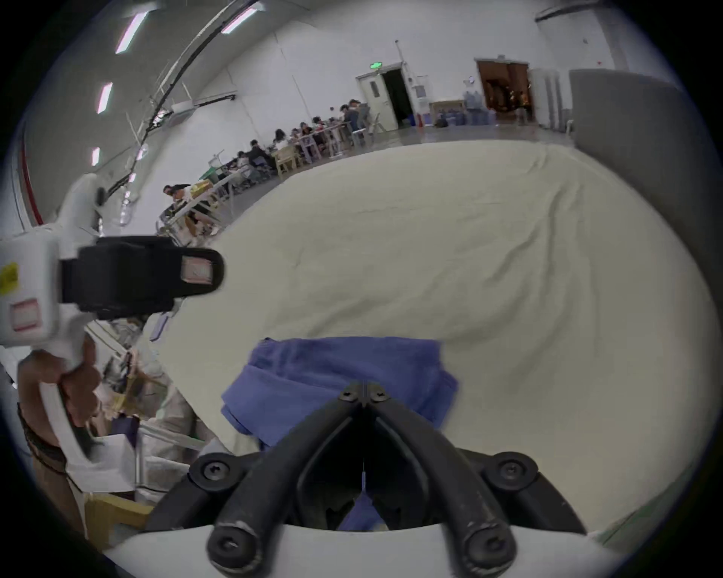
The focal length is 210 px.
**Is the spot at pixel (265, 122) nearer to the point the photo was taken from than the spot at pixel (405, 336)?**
Nope.

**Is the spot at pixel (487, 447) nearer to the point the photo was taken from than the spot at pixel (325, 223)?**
Yep.

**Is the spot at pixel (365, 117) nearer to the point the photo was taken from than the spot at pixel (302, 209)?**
Nope.

